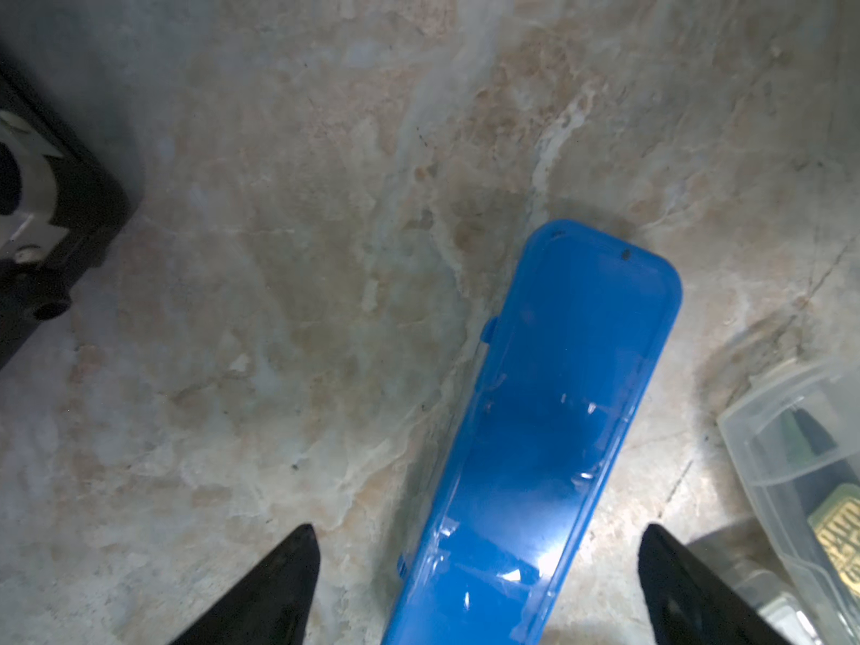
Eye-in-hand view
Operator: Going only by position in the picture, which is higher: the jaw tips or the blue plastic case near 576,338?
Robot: the blue plastic case near 576,338
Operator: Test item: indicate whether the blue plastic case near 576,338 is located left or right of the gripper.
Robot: right
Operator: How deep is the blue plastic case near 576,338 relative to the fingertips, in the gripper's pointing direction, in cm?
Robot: 4.1
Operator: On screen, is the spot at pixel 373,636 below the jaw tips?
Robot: yes
